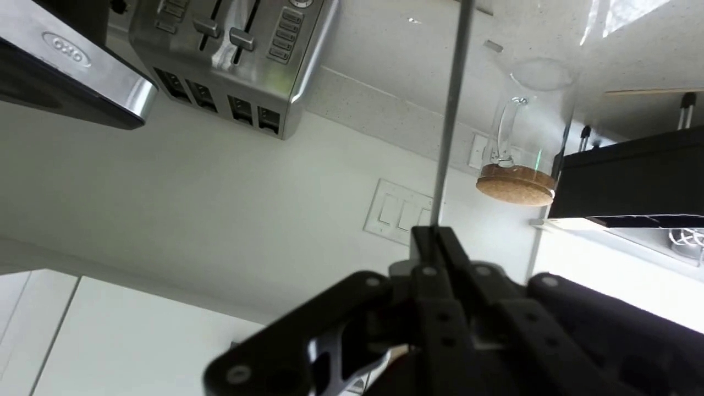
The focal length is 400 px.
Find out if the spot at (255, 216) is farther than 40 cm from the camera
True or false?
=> true
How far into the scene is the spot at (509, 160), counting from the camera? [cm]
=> It's about 74.8 cm away.
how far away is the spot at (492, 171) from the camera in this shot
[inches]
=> Somewhere near 29.3 in.
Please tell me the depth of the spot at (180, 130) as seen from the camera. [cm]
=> That's 79.2 cm.
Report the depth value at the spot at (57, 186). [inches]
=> I'd say 28.7 in.
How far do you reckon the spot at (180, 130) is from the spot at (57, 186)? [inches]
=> Estimated: 9.2 in.
